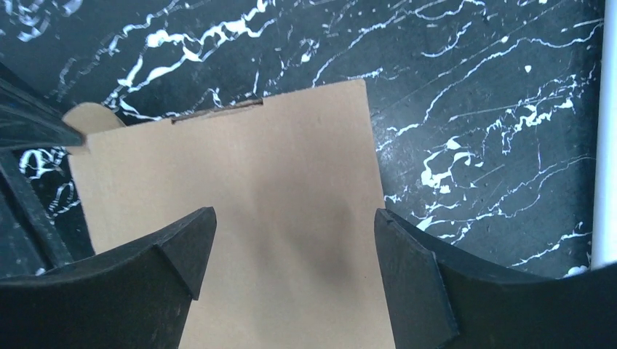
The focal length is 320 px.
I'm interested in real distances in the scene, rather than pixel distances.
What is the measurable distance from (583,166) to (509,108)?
6.5cm

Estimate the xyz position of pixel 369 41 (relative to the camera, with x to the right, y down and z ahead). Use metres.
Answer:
(0.047, -0.105, 0.241)

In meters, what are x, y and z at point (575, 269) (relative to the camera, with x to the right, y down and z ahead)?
(0.194, 0.067, 0.227)

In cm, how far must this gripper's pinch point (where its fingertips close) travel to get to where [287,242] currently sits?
5.1

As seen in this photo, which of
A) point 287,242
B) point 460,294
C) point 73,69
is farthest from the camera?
point 73,69

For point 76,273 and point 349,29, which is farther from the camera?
point 349,29

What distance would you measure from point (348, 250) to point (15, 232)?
0.335 metres

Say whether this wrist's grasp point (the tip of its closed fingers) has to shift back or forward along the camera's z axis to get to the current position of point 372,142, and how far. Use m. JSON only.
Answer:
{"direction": "forward", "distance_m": 0.036}

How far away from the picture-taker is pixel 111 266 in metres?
0.078

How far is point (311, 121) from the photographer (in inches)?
7.41

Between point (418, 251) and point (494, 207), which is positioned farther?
point (494, 207)

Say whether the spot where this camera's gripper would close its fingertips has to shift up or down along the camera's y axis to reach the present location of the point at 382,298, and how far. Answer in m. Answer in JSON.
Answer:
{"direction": "down", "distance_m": 0.055}

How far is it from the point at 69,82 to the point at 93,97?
0.094ft

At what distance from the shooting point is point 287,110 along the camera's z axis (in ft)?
0.622

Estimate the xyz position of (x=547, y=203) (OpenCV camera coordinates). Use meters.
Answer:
(0.174, 0.019, 0.228)

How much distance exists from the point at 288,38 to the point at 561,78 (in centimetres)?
20.2

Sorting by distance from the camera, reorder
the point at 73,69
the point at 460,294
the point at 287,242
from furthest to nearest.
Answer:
the point at 73,69, the point at 287,242, the point at 460,294

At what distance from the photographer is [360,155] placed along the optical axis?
7.34 inches

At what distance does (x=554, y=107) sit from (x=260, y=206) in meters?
0.219

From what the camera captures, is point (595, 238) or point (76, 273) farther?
point (595, 238)

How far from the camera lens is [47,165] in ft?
0.964

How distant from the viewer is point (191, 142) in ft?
0.650

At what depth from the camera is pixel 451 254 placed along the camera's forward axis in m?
0.087

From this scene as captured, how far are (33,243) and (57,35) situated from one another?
7.85 inches

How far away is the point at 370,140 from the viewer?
0.185 meters

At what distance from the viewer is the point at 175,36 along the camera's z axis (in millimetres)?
266

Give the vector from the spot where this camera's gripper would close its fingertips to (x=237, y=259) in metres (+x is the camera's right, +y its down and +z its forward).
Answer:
(-0.037, 0.034, 0.050)
